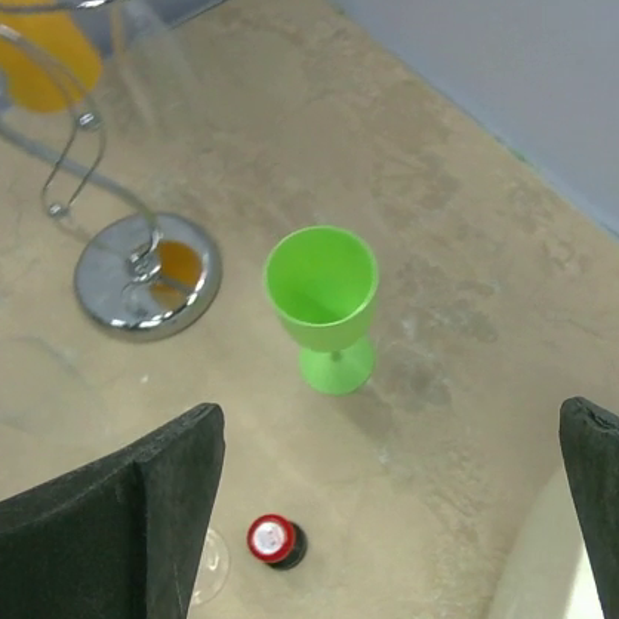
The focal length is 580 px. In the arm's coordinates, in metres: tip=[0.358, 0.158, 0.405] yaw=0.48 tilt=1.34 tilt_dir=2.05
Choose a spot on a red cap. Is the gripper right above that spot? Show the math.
Red cap: pixel (271, 533)
Going straight down, the gripper lands at: (380, 557)
Error right in the image ≈ -0.082 m
Error up in the image ≈ 0.010 m
Image right, in the arm's axes = (cos(yaw), sin(yaw)) = (cos(0.48), sin(0.48)) = (0.887, 0.462)
Image up, in the arm's axes = (-sin(yaw), cos(yaw)) = (-0.462, 0.887)
Move = error right × image right + error up × image up = -0.082 × (0.887, 0.462) + 0.010 × (-0.462, 0.887) = (-0.077, -0.029) m
Target = tip + move = (0.358, 0.158) + (-0.077, -0.029) = (0.281, 0.129) m
Distance to move = √((-0.077)² + (-0.029)²) = 0.082 m
Lined up (within 0.02 m)? 0.082 ≥ 0.02, so no
